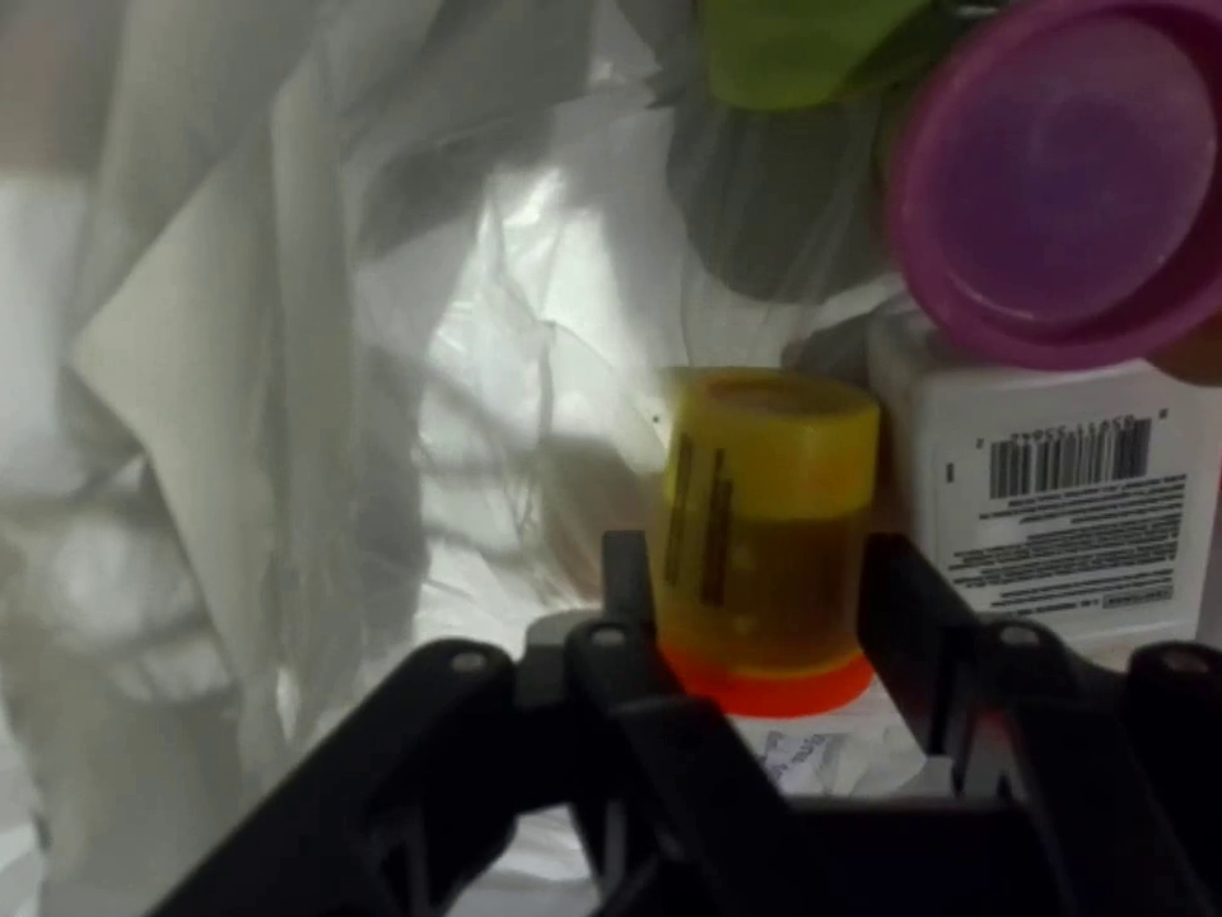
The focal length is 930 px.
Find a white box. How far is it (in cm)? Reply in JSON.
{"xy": [1055, 529], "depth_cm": 17.0}
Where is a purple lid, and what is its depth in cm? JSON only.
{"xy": [1094, 180], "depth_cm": 12.4}
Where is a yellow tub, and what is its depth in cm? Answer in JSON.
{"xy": [769, 522], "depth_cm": 14.9}
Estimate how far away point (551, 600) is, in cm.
21.3
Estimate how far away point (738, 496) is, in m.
0.150
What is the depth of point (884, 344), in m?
0.175
